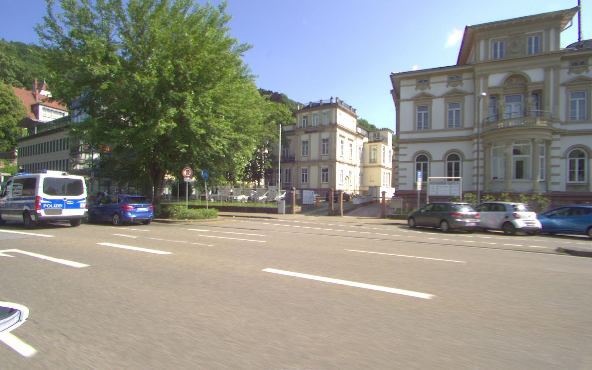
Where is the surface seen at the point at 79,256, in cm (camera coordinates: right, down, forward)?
(-501, 147, 700)

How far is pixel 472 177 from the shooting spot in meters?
25.0

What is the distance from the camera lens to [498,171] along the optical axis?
77.1 ft

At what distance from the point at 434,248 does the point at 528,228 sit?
293 inches

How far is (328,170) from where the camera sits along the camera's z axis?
4478 cm

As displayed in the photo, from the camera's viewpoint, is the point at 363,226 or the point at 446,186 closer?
the point at 363,226

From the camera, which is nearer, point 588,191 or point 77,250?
point 77,250

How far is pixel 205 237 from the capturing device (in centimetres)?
1068

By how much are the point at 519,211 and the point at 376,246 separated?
9.01m

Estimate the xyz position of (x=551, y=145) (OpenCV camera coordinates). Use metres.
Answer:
(18.37, -3.13, 21.82)

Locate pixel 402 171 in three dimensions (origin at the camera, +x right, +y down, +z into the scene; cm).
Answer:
(947, -165, 2704)

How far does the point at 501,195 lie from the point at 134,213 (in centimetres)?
2400

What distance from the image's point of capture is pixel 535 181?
21.2m

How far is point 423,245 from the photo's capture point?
401 inches

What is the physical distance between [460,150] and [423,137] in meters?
3.07

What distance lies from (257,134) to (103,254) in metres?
14.2

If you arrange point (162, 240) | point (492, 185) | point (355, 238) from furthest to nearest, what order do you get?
1. point (492, 185)
2. point (355, 238)
3. point (162, 240)

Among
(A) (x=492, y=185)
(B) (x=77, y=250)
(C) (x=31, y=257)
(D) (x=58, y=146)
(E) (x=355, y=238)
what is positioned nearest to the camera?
(C) (x=31, y=257)

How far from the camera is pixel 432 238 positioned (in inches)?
478

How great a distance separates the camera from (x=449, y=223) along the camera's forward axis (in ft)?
47.5

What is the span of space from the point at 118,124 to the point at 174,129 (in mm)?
4952

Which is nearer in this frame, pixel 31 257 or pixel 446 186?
pixel 31 257

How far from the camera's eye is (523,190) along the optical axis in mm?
21515
